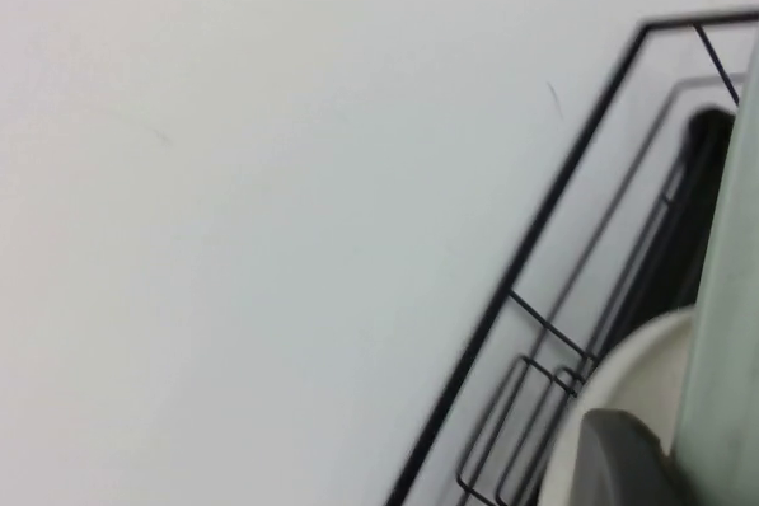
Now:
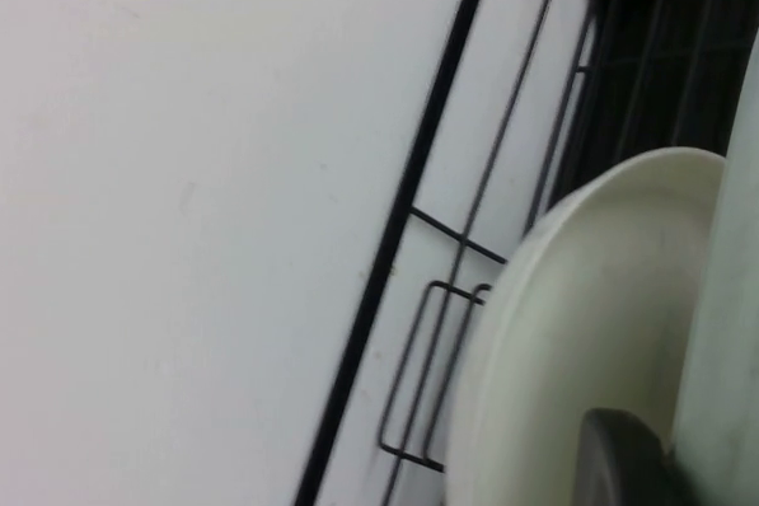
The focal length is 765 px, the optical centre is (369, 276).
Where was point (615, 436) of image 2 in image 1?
on the gripper
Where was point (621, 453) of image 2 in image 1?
on the gripper
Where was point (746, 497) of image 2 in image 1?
on the gripper
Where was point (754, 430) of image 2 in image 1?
on the gripper
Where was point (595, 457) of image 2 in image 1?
on the gripper
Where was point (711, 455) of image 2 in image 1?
on the gripper
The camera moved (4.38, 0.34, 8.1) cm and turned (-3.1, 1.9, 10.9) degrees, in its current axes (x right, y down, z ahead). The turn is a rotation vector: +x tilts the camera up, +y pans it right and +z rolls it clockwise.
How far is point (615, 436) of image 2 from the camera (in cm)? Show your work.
Match in image 1: it moves with the camera, so can't triangulate
Depth ≈ 10.0 cm
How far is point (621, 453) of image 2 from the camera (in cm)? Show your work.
Match in image 1: it moves with the camera, so can't triangulate
Depth ≈ 9.5 cm
